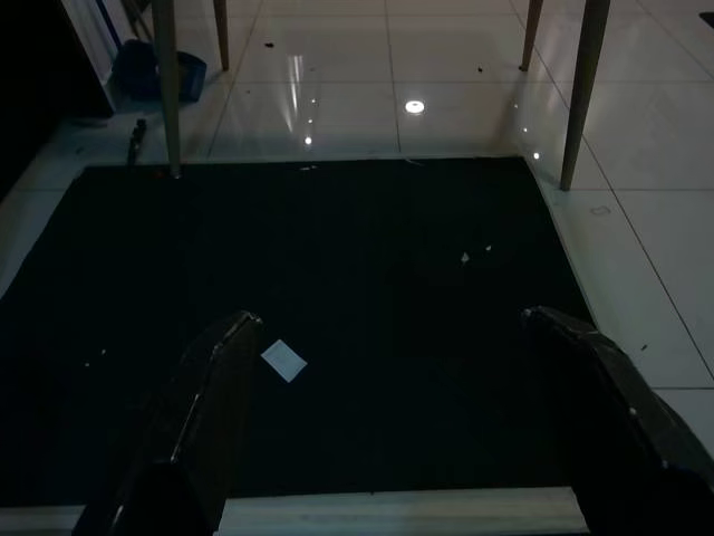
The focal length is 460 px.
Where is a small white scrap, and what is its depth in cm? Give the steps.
Pixel: (285, 360)
Endpoints: (274, 369), (293, 350)
Size in pixels = sqrt((293 - 274)**2 + (369 - 350)**2) = 27 px
Real size ~ 5.0 cm
Depth = focal length * real size / size in pixels = 460 * 5.0 / 27 = 85.2 cm
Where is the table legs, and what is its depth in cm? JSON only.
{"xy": [586, 91], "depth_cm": 100.9}
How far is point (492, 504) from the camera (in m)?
0.73
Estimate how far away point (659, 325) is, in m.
0.93
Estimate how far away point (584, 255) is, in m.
1.04
